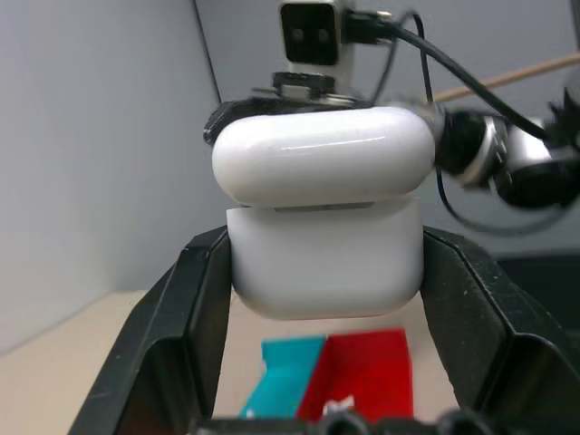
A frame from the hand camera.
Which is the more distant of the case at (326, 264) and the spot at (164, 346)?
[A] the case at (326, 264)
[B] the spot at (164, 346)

[A]

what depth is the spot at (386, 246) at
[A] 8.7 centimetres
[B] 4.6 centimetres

[A]

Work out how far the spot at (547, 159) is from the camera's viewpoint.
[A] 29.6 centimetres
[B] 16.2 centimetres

[A]

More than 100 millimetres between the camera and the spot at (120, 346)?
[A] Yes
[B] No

[B]

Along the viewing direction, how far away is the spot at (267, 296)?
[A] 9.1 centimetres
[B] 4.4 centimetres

[A]

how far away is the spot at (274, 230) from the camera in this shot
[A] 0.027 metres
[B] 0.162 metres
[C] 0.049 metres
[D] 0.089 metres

[D]

